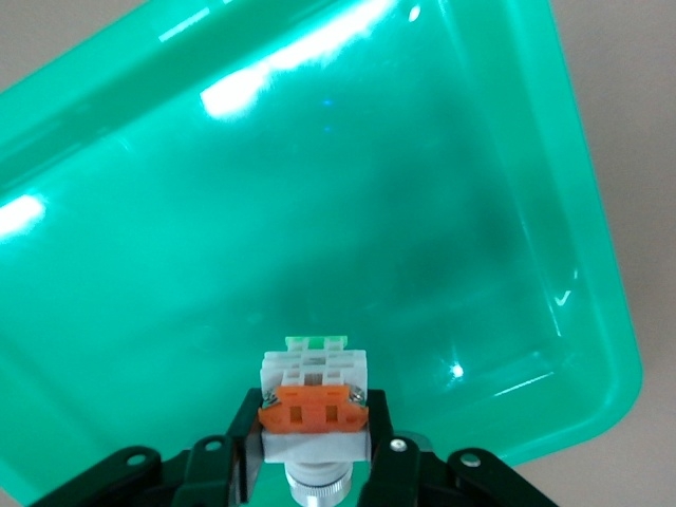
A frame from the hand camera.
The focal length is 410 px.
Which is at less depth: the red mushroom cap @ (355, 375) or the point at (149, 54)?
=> Can't see any red mushroom cap.
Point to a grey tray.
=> No grey tray in view.
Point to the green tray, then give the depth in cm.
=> (592, 317), 19.1 cm
